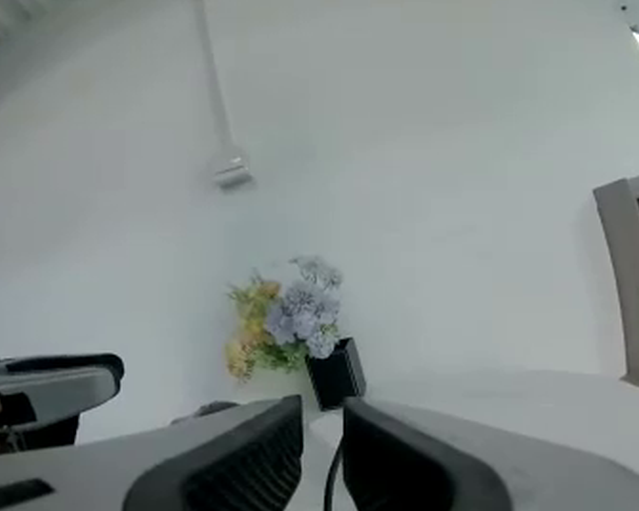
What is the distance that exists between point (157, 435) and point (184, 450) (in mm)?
14

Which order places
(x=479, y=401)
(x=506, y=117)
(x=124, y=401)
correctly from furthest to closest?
1. (x=506, y=117)
2. (x=124, y=401)
3. (x=479, y=401)

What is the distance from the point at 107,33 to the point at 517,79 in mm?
1427

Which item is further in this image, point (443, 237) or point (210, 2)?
point (210, 2)

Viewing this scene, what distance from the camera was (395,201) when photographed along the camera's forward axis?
68.9cm

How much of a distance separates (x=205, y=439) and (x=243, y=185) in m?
0.67

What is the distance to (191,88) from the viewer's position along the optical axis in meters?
0.71

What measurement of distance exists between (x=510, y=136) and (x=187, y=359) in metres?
1.06

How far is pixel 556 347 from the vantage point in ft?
2.16

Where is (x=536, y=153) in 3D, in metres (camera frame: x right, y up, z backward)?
(0.641, 0.297, -0.706)

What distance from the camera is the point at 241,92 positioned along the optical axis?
71.3cm

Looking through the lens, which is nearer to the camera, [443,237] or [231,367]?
[231,367]

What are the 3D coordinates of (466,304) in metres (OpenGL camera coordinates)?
(0.364, -0.122, -0.668)

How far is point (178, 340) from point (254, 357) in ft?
0.97

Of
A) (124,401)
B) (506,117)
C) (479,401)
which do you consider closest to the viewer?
(479,401)

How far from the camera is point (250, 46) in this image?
2.387 feet

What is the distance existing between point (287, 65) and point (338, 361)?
774 millimetres

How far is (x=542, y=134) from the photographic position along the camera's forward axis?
712 mm

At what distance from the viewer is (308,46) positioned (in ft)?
2.39

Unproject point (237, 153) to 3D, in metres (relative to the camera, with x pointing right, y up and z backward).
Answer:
(-0.195, 0.244, -0.649)

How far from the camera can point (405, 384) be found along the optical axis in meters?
0.61

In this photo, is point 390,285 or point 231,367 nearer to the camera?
point 231,367

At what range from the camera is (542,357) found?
2.153 feet
